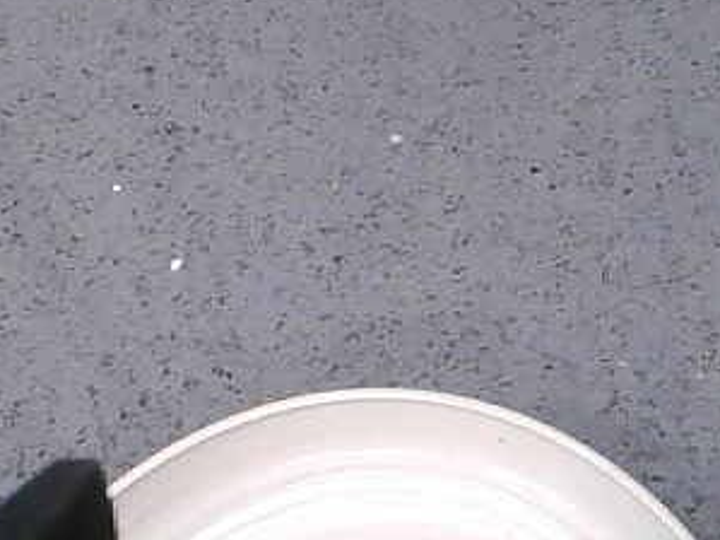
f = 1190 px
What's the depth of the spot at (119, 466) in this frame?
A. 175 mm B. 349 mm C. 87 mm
B
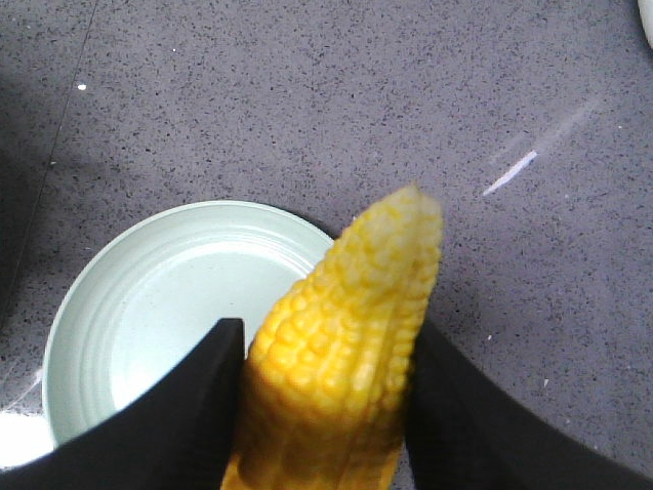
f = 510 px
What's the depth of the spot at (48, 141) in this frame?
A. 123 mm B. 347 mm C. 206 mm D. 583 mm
B
